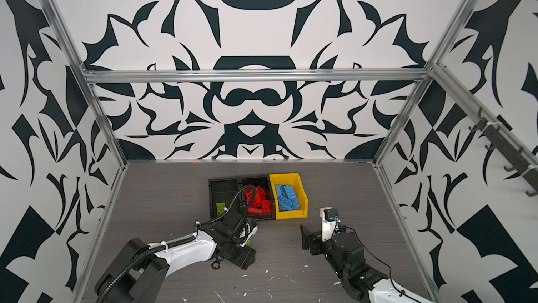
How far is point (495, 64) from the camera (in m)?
0.721
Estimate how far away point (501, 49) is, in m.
0.706
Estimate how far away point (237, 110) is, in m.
1.086
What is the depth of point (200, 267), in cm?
92.3
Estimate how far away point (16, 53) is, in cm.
69.7
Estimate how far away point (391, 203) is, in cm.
115.2
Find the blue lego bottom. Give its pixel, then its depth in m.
(288, 200), 1.047 m
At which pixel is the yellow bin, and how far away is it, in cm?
(291, 200), 106.0 cm
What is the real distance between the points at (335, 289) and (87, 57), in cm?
113.1
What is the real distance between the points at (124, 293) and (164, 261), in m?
0.081
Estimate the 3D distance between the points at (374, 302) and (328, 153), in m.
0.806
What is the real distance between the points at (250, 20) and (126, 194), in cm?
84.5
